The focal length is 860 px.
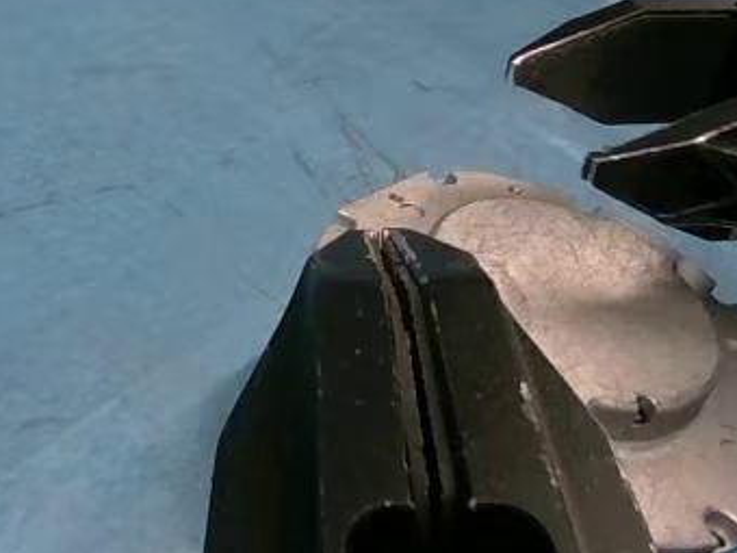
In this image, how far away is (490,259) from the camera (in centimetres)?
15.0

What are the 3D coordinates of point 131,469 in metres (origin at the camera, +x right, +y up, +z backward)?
(-0.042, -0.034, -0.154)

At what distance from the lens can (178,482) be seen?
15.6 centimetres

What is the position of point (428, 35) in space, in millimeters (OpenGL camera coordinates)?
(25, 102, -357)

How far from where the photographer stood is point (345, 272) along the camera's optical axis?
8.3cm

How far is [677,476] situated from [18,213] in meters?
0.14

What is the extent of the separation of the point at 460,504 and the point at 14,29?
0.23 m

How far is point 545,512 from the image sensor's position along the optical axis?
0.210 feet

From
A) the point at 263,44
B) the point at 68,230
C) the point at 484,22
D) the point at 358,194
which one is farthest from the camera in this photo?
the point at 484,22

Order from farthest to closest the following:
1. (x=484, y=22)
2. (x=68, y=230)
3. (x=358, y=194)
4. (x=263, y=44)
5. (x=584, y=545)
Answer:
(x=484, y=22), (x=263, y=44), (x=358, y=194), (x=68, y=230), (x=584, y=545)

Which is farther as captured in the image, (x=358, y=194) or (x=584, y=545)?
(x=358, y=194)

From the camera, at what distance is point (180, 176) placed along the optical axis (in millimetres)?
221

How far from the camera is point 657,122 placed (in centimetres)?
20.1

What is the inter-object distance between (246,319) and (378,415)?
0.415 feet

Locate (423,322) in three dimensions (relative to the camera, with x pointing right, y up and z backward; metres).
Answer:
(0.005, -0.004, -0.080)

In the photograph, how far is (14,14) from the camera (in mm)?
253

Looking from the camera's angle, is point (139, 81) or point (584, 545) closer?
point (584, 545)

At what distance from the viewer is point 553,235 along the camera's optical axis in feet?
0.52

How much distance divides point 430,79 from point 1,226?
0.18 metres

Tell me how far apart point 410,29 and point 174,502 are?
0.26m

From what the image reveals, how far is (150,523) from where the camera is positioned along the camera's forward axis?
14.8 centimetres

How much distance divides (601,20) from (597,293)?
0.06 meters

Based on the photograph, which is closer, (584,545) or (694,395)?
(584,545)
